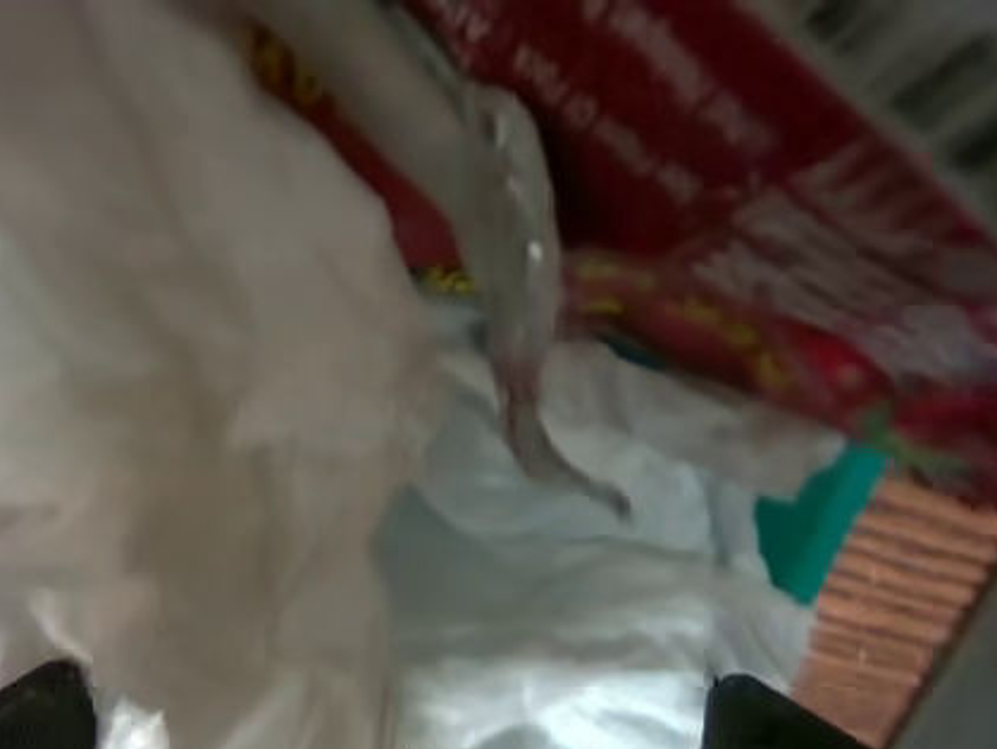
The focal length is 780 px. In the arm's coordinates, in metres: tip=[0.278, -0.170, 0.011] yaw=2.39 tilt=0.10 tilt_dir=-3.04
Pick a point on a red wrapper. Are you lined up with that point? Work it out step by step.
Red wrapper: at (781, 218)
Where the gripper would land: (393, 702)
Gap right in the image ~ 0.020 m
Gap up in the image ~ 0.062 m
Image right, in the arm's axes = (cos(yaw), sin(yaw)) = (cos(2.39), sin(2.39)) = (-0.731, 0.683)
Image up, in the arm's axes = (-sin(yaw), cos(yaw)) = (-0.683, -0.731)
Move = gap right * image right + gap up * image up = 0.020 * (-0.731, 0.683) + 0.062 * (-0.683, -0.731) = (-0.057, -0.032) m
Goal = tip + move = (0.278, -0.170) + (-0.057, -0.032) = (0.221, -0.202) m
Distance to move = sqrt((-0.057)**2 + (-0.032)**2) = 0.065 m
Lined up (within 0.02 m)? 0.065 >= 0.02, so no
